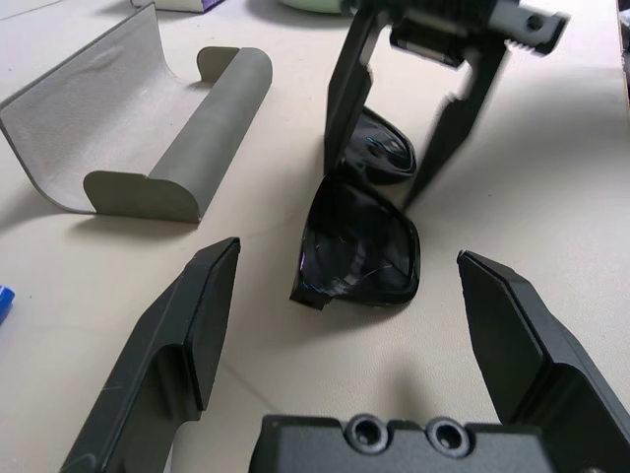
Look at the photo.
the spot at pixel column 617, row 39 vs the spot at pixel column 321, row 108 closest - The spot at pixel column 321, row 108
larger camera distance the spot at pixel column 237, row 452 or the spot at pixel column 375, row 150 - The spot at pixel column 375, row 150
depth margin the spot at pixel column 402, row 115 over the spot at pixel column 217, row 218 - 63 millimetres
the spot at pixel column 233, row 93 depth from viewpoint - 232 millimetres
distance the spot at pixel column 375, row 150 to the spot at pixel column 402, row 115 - 59 millimetres
